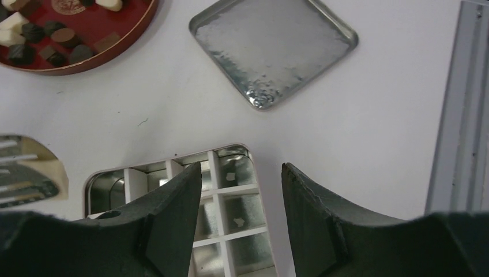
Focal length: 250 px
In a selfie-style mirrored version of this photo, is the red plate at (92, 20) on the left side?
No.
If the left half of the photo were blacked out, could you still see the part of the red plate at (92, 20)?
No.
